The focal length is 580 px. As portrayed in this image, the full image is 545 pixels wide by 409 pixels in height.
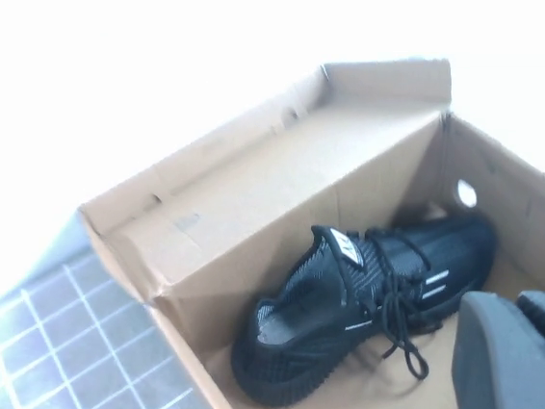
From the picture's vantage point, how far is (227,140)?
2.159 feet

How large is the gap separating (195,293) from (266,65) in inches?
11.20

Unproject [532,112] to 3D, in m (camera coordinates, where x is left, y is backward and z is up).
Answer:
(-0.308, -0.697, 0.110)

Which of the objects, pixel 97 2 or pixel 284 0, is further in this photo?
pixel 284 0

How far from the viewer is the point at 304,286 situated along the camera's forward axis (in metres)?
0.495

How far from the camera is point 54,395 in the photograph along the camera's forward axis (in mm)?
564

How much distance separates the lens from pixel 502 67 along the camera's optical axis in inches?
29.66

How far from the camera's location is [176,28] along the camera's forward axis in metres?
0.551

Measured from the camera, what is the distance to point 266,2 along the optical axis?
59.2 centimetres

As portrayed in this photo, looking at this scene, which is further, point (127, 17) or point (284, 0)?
point (284, 0)

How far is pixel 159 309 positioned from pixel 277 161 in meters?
0.218

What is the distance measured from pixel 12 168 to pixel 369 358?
0.368m

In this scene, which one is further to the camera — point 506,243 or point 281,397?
point 506,243

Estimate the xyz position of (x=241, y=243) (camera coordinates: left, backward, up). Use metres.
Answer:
(0.026, -0.476, -0.032)

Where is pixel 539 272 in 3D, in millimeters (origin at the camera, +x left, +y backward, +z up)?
(-249, -543, -64)

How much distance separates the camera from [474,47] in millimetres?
786

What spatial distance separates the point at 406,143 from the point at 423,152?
28 millimetres

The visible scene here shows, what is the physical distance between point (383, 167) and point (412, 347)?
0.162 meters

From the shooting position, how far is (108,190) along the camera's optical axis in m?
0.614

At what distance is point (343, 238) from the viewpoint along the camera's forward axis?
0.498 metres

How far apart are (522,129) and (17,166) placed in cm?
54.3
